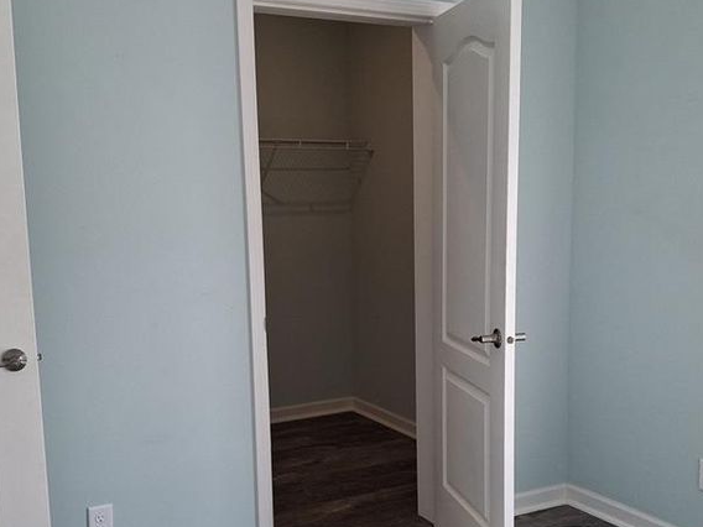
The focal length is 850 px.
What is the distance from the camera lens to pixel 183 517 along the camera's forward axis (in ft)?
9.53

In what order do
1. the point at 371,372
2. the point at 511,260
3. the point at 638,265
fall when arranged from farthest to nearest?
the point at 371,372, the point at 638,265, the point at 511,260

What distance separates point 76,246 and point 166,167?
1.27 feet

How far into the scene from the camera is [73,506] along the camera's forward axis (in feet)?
8.96

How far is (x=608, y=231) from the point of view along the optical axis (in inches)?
136

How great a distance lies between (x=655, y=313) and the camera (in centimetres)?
324

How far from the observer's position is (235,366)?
9.77 feet

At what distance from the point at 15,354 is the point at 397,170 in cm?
293

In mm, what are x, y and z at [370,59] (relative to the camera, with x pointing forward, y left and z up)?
(5144, -119, 1203)

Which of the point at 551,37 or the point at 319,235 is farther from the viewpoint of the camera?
the point at 319,235

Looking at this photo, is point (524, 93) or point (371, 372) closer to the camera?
point (524, 93)

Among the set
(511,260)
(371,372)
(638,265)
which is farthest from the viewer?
(371,372)

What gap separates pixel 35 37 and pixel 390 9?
49.4 inches

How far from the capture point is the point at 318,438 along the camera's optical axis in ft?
15.9

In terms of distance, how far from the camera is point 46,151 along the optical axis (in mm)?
2647

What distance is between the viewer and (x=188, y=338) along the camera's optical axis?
9.48 feet

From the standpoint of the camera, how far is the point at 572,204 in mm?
3641

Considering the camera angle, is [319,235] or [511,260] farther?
[319,235]

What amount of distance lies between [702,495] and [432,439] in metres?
1.07

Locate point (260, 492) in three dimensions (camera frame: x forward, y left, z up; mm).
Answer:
(3021, 329, -831)

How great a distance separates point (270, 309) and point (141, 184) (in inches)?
100

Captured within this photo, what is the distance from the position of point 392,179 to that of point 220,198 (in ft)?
7.29

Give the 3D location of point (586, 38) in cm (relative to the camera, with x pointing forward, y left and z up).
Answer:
(355, -97, 93)
